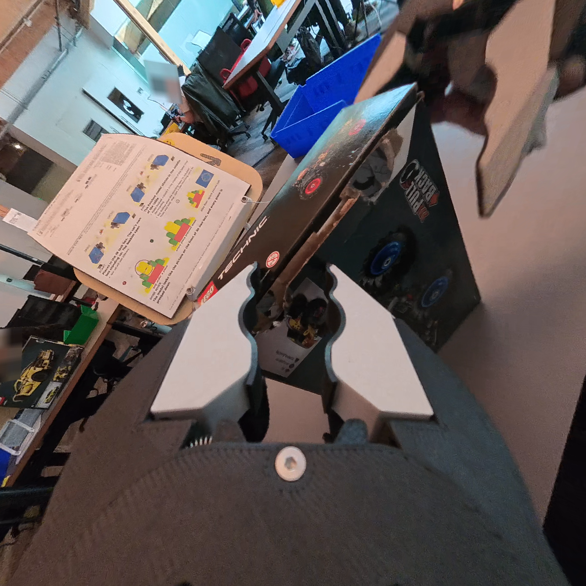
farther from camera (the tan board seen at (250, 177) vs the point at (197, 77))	the point at (197, 77)
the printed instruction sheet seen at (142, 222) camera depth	45 cm
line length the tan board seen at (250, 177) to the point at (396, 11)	343 cm
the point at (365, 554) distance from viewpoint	4 cm
